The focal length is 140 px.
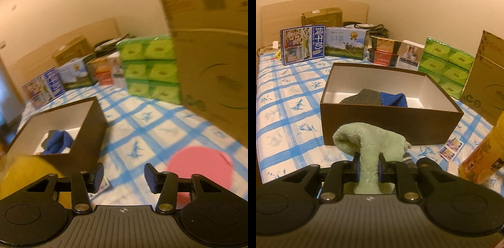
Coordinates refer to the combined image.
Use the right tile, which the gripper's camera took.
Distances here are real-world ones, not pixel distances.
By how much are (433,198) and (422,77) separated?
51.0 centimetres

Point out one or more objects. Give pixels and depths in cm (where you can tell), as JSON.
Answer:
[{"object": "bed", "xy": [278, 106], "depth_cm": 37.8}, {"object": "large cardboard box", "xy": [496, 80]}]

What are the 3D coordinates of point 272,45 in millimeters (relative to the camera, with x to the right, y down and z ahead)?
(-1062, -792, 951)

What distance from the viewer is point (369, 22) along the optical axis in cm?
156.6

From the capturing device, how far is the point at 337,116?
264 mm

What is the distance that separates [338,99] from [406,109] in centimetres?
26.7

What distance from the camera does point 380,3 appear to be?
1.299m

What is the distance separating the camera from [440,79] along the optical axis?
660 millimetres

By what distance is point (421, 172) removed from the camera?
8.6 cm

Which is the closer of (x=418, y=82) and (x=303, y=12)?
(x=418, y=82)

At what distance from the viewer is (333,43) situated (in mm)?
781

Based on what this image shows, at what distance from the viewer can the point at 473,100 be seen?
0.594 metres

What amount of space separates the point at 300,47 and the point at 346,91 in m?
0.504

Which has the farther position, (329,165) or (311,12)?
(311,12)

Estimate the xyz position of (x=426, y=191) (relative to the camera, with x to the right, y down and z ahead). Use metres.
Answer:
(0.027, 0.039, 0.073)

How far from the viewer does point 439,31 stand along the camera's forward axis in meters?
1.022

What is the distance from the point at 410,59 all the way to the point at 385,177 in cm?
75.1
